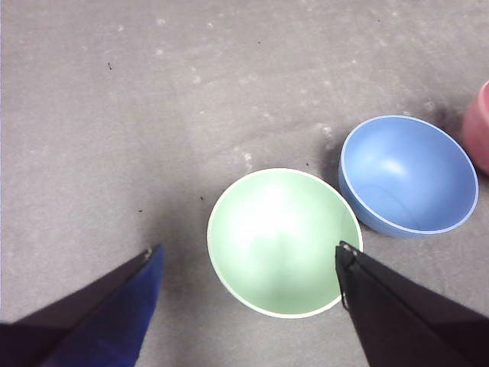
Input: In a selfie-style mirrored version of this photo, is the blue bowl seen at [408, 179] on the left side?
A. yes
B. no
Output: A
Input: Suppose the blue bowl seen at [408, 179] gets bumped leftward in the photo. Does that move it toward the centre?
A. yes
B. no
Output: A
